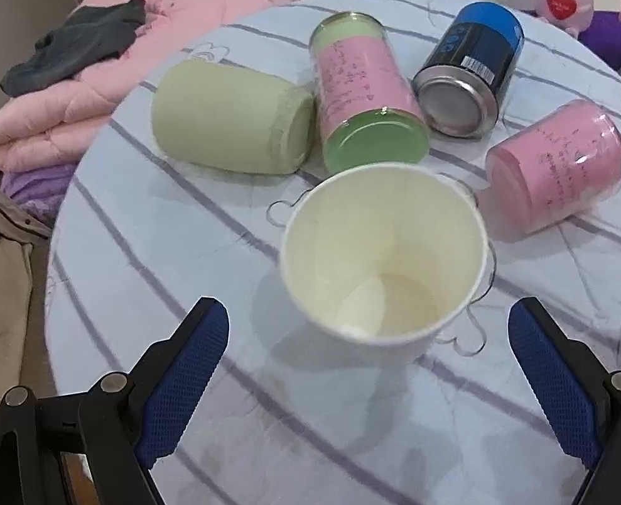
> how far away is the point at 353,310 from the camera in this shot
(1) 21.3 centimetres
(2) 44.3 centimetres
1
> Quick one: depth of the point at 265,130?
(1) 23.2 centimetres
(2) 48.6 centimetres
1
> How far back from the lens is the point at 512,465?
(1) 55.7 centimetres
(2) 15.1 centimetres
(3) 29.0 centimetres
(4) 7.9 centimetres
2
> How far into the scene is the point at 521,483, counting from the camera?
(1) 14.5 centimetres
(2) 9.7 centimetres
1
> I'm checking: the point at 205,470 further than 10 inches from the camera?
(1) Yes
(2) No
2
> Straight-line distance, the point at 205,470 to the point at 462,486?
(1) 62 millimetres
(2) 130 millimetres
2
